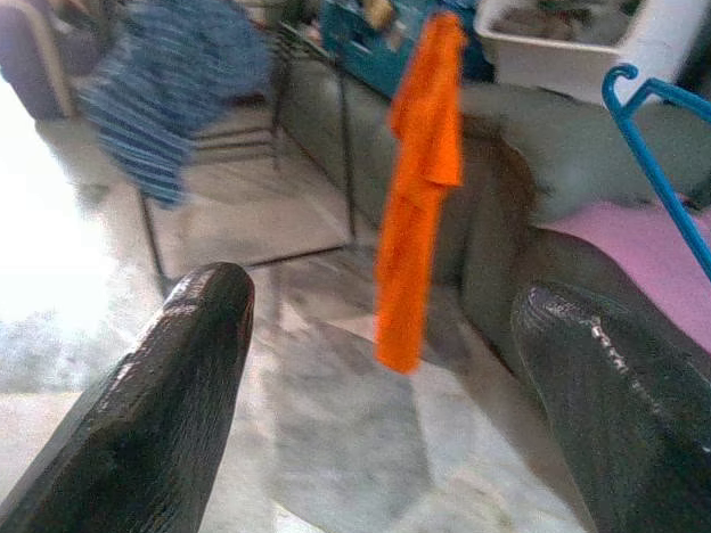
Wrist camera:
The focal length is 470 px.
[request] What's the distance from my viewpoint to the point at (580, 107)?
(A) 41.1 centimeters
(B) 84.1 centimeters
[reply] (B)
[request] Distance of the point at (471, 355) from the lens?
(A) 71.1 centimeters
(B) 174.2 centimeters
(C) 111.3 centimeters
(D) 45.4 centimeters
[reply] (C)
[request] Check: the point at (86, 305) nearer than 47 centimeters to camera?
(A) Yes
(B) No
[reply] (B)
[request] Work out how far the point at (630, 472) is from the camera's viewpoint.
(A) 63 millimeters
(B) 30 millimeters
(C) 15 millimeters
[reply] (A)
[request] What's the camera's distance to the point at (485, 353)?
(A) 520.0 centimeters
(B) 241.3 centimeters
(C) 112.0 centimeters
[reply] (C)
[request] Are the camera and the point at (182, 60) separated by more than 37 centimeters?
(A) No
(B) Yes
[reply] (B)
